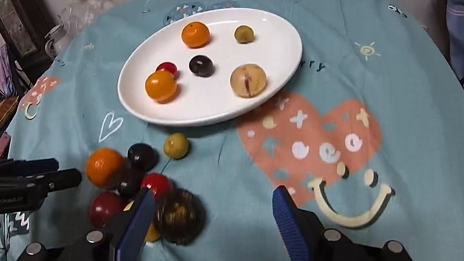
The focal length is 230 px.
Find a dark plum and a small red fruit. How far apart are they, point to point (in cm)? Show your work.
Dark plum: at (201, 66), depth ≈ 28.8 cm
Small red fruit: at (166, 68), depth ≈ 29.8 cm
Gap in the image plane ≈ 4.8 cm
Depth gap = 29.8 - 28.8 = 1.0 cm
Distance = √(gap in the image plane² + depth gap²) = √(4.8² + 1.0²) = 4.9 cm
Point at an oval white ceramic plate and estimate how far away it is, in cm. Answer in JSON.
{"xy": [277, 44], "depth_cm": 29.6}
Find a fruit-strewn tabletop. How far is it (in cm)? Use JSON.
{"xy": [348, 44], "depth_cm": 26.9}
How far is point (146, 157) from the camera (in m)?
0.23
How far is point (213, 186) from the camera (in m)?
0.21
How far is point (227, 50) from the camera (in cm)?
32.8
